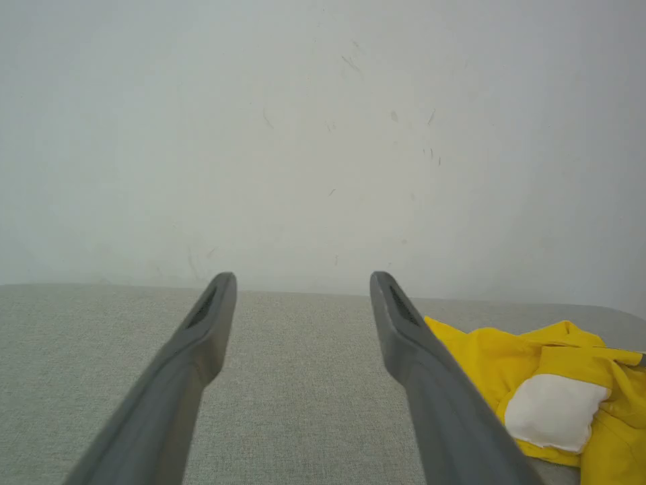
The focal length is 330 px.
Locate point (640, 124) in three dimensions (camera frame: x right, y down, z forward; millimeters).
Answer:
(602, -222, 613)

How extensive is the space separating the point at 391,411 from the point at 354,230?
1.209 feet

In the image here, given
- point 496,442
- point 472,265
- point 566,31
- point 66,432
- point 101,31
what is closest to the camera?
point 496,442

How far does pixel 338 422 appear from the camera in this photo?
273 millimetres

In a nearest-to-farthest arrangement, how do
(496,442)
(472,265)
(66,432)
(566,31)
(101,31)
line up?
(496,442) → (66,432) → (101,31) → (566,31) → (472,265)

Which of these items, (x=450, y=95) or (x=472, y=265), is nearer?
(x=450, y=95)

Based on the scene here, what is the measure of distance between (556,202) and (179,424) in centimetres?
77.5

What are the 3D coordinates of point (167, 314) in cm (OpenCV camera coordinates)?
(-18.3, 8.5, 39.0)

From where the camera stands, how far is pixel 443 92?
54.0 cm

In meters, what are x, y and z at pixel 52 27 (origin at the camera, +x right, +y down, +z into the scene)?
(-0.374, -0.297, 0.427)

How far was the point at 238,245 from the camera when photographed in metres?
0.599

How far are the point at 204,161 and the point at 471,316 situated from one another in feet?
1.541

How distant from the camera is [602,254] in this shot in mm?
732

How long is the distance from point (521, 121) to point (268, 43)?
1.458ft

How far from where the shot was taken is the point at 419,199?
613 millimetres

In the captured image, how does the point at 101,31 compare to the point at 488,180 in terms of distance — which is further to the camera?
the point at 488,180

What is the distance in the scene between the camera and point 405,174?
0.589 meters

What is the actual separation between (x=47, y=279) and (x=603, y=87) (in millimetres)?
1045

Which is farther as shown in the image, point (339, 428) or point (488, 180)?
point (488, 180)

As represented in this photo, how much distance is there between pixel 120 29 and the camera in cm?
44.1

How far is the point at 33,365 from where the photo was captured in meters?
0.291

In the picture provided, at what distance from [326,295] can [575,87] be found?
560mm

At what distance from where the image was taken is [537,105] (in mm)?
571
